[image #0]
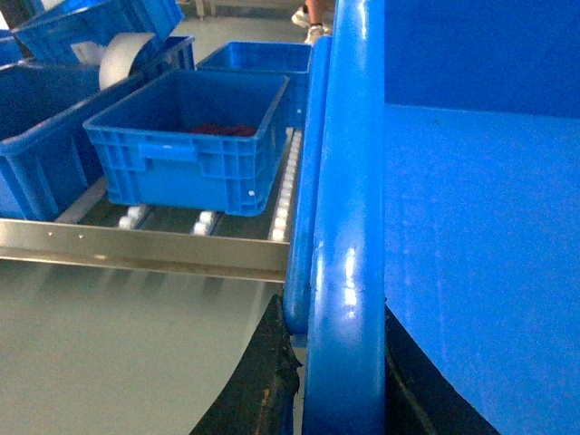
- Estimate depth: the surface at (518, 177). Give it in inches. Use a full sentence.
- Looking through the camera, the surface at (518, 177) is about 11.0 in away.
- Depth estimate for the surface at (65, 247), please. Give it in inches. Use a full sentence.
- The depth of the surface at (65, 247) is 26.7 in.
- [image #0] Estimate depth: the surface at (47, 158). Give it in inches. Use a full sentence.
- The surface at (47, 158) is at a depth of 25.4 in.
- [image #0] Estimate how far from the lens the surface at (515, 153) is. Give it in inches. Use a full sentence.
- Looking through the camera, the surface at (515, 153) is about 11.4 in away.
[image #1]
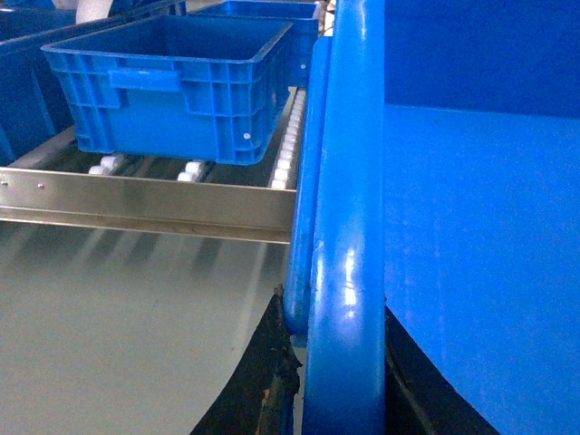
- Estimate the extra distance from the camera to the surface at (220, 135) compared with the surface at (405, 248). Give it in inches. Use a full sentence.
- Behind the surface at (405, 248), at a greater camera distance, sits the surface at (220, 135), by 12.4 in.
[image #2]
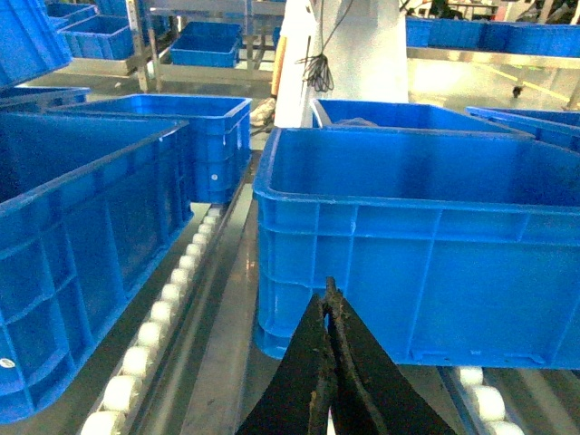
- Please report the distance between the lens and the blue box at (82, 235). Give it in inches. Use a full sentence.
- The range from the camera to the blue box at (82, 235) is 12.1 in.
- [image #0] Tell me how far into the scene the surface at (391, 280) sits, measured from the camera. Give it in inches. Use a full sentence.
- The z-distance from the camera to the surface at (391, 280) is 9.9 in.
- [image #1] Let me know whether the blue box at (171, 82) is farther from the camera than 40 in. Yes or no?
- no
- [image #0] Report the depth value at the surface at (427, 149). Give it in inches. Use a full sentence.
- The z-distance from the camera to the surface at (427, 149) is 11.5 in.
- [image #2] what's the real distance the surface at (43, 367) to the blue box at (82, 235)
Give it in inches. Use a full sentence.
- A straight line from the surface at (43, 367) to the blue box at (82, 235) would be 4.2 in long.
